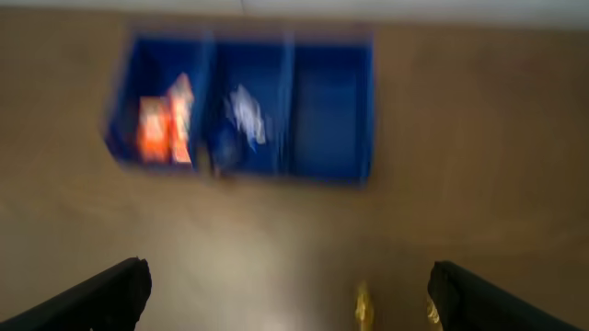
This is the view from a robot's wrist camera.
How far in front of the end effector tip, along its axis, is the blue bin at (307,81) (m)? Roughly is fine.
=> 0.36 m
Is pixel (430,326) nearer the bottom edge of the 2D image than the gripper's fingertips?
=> yes
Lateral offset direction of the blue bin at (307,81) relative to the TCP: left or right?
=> right
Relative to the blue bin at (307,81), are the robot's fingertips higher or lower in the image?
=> lower
